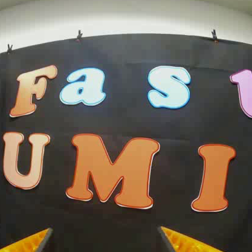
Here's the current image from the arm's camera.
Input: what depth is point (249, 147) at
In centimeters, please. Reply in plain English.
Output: Point (249, 147) has a depth from the camera of 69.5 centimeters.
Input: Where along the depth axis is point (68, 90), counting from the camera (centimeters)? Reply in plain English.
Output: The range from the camera to point (68, 90) is 88.1 centimeters.
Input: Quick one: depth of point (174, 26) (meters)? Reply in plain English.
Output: The z-distance from the camera to point (174, 26) is 1.161 meters.
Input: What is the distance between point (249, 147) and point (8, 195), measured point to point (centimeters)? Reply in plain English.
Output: Straight-line distance, point (249, 147) to point (8, 195): 111.7 centimeters.
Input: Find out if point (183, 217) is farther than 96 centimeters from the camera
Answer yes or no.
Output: No
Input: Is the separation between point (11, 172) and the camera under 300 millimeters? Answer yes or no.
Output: No
